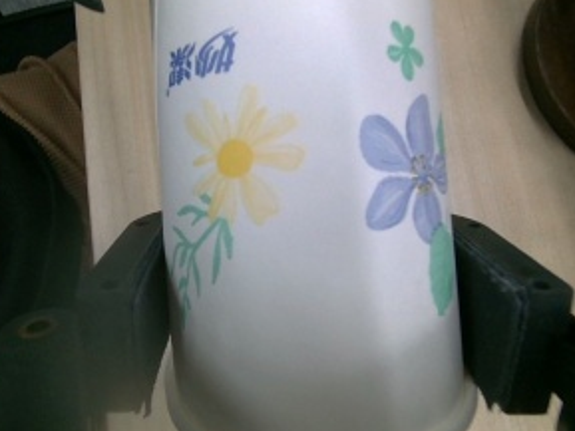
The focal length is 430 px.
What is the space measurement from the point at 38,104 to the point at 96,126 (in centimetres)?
13.1

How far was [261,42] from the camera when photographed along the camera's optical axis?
0.056m

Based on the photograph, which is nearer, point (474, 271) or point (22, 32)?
point (474, 271)

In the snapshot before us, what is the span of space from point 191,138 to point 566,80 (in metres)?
0.161

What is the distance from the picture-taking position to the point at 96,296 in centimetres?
5.9

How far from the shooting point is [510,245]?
0.076m

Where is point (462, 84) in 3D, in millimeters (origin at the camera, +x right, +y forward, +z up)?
(70, 177, 53)

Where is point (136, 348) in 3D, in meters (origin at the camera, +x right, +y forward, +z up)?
(-0.021, 0.060, -0.019)

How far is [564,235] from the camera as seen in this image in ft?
0.541

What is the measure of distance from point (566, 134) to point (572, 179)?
0.057 ft

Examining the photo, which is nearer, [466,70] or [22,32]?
[466,70]

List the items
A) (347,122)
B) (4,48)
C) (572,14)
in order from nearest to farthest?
(347,122), (572,14), (4,48)

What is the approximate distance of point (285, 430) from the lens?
2.21 inches

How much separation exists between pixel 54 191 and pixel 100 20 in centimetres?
10.8

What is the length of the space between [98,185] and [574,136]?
18.4 cm

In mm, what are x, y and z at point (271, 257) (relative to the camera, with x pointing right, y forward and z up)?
(-2, 55, -5)

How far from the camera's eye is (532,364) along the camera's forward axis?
0.207ft

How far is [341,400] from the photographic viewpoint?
0.055 metres

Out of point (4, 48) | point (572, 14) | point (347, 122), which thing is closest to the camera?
point (347, 122)

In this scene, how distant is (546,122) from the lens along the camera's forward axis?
17.2 cm

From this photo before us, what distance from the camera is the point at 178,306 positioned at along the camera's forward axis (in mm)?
65

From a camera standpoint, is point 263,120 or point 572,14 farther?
point 572,14

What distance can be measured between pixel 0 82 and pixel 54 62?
0.129 feet
